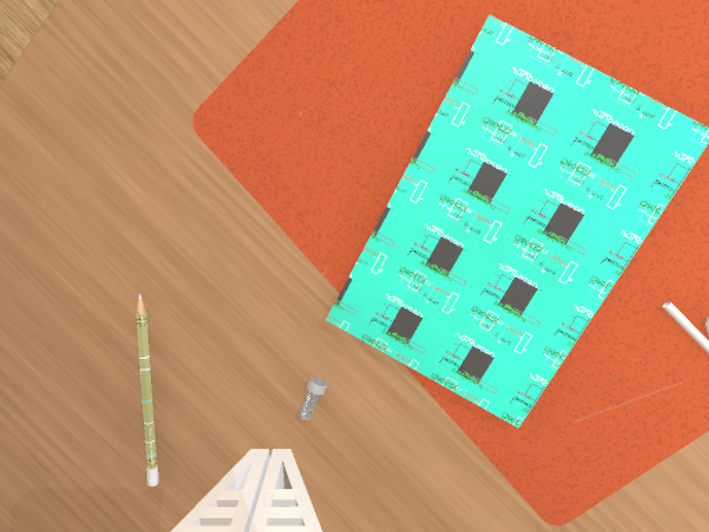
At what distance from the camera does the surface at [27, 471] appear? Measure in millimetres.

The surface at [27, 471] sits about 425 mm away.

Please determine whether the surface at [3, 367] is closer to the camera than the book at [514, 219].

No.

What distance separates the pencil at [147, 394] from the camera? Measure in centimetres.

The camera is 38.8 cm from the pencil at [147, 394].

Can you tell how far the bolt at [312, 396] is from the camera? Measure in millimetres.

Estimated at 366 mm.

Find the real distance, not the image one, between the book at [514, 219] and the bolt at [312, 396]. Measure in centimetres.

approx 17.3 cm

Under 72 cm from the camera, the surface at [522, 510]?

Yes.

